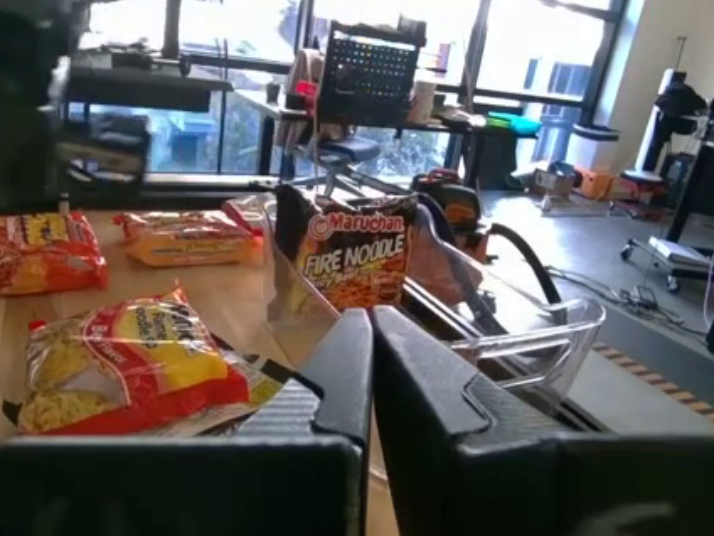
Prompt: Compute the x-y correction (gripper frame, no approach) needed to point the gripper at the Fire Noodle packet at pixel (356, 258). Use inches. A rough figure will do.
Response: right 1 and down 6

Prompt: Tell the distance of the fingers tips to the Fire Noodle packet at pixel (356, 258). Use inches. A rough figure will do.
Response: 15

